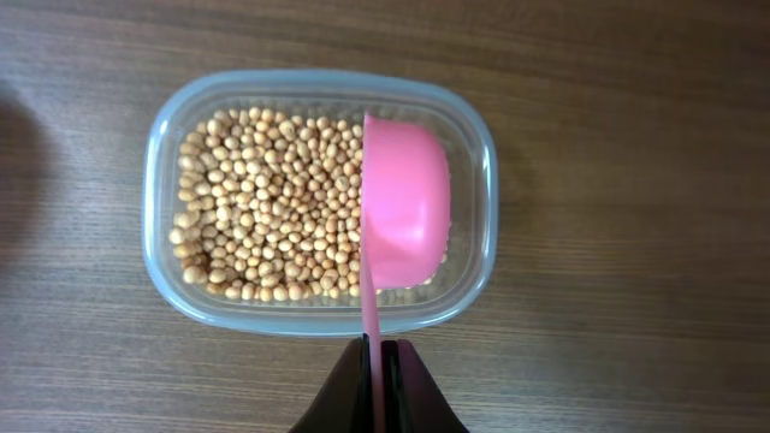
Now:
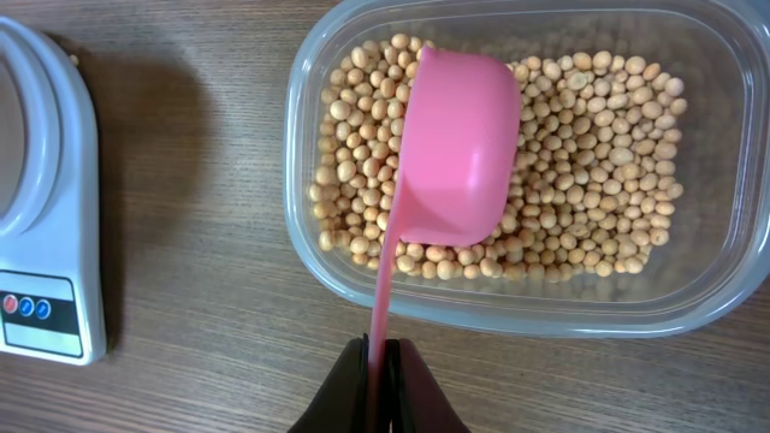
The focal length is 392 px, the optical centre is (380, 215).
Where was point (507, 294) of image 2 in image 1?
[336, 306]
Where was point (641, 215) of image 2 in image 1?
hidden
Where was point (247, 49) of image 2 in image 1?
[97, 98]
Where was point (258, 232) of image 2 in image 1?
[106, 274]
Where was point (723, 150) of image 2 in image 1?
[467, 198]
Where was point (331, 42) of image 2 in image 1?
[188, 110]
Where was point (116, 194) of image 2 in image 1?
out of view
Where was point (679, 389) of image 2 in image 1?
[469, 368]
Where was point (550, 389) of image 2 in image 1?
hidden
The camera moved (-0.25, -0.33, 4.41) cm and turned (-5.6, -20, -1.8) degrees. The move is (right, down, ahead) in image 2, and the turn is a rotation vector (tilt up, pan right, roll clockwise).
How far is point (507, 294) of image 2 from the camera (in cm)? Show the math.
Same point in image 1: (336, 306)
Lens distortion: small
Without the rotation = (336, 306) rotated by (5.6, 20, 1.8) degrees = (472, 268)
Shift in x = 472 - 507 = -35 px
Pixels from centre = 472 - 380 = 92 px
Depth = (focal length * move right - pixels from centre * move ahead) / shift = (392 * (-0.25) - 92 * 4.41) / (-35) = (-98 - 405.72) / (-35) = -503.72 / (-35) = 14.4 cm
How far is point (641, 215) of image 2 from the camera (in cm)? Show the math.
Same point in image 1: hidden, so can't triangulate
Depth by eye ~ 15.8 cm
